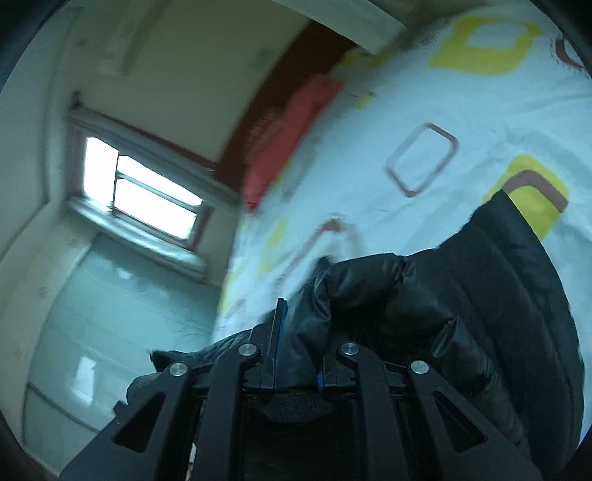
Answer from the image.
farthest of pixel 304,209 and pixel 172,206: Pixel 172,206.
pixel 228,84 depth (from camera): 1.30 m.
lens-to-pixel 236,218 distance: 2.08 m.
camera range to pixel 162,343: 1.87 m.
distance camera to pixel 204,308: 2.43 m.
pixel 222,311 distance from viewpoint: 1.01 m.
